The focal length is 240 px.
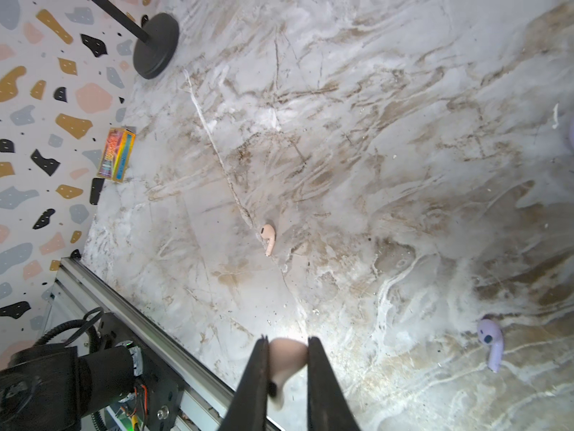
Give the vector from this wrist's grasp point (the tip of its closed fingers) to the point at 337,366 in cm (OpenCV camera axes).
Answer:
(4.6, 8.0, 12.7)

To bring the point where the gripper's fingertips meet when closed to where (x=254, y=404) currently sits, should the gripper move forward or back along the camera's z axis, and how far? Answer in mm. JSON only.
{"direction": "back", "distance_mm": 34}

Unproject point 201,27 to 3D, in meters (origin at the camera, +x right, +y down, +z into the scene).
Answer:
(-0.145, -0.297, 0.404)

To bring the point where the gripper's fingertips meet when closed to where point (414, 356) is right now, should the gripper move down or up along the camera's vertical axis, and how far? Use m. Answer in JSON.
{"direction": "down", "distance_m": 0.057}

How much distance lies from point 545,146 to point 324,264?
0.192m

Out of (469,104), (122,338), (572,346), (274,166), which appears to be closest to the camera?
(572,346)

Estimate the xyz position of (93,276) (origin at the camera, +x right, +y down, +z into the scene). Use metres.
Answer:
(-0.355, 0.104, 0.446)

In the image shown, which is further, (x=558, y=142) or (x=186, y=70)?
(x=186, y=70)

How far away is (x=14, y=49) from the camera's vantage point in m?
0.395

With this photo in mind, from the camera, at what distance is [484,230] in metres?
0.186

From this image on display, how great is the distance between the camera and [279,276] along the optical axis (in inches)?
10.35

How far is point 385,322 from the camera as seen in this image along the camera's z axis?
0.208m

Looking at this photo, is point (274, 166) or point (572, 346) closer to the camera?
point (572, 346)

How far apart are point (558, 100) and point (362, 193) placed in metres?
0.153

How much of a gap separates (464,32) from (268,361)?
29.2cm

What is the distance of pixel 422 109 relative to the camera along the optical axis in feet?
0.724

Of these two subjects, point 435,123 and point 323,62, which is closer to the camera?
point 435,123

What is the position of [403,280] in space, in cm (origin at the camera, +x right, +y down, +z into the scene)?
(10.0, 5.2, 20.7)

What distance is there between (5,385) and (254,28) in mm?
461

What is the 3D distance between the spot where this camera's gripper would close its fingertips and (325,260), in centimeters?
15.2

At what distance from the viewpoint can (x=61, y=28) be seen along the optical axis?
434 millimetres

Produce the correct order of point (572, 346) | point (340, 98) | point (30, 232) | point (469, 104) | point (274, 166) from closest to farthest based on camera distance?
point (572, 346)
point (469, 104)
point (340, 98)
point (274, 166)
point (30, 232)

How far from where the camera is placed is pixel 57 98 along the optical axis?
0.448 meters

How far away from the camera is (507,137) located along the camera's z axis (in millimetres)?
188

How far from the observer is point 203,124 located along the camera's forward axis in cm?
36.2

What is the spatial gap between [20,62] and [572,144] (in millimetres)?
716

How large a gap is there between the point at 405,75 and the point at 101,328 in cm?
52.4
